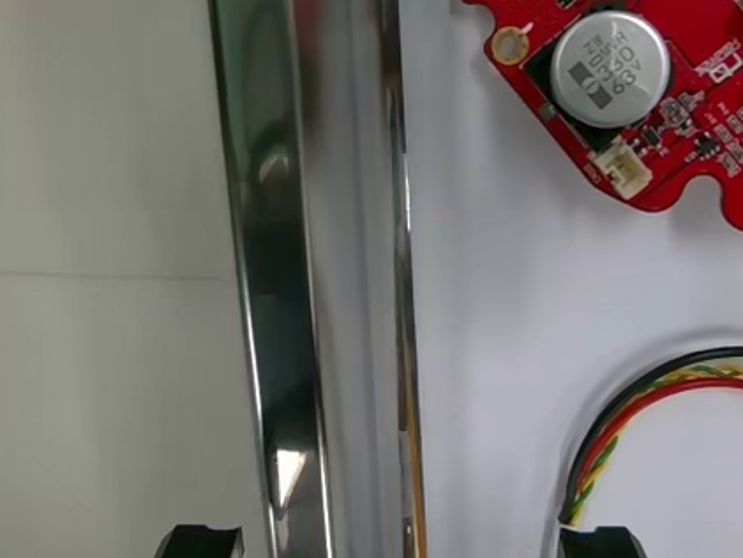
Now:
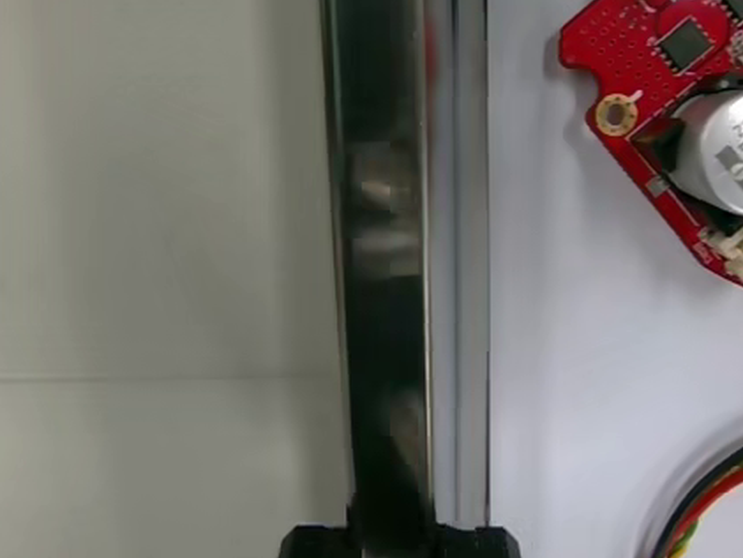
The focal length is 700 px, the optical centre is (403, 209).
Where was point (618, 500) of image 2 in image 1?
[539, 415]
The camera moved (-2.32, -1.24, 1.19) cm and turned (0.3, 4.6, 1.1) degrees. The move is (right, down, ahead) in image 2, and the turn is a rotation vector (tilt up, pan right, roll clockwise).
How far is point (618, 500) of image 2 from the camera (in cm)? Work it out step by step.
Match in image 1: (539, 415)
Lens distortion: small
Corrected for the turn = (539, 415) rotated by (-0.3, -4.6, -1.1) degrees = (486, 414)
Disparity in x = 486 − 618 = -132 px
Pixels from centre = 486 − 403 = 83 px
Depth = (focal length × move right − pixels from centre × move ahead) / disparity = (700 × (-2.32) − 83 × 1.19) / (-132) = (-1624 − 98.77) / (-132) = -1722.77 / (-132) = 13.1 cm
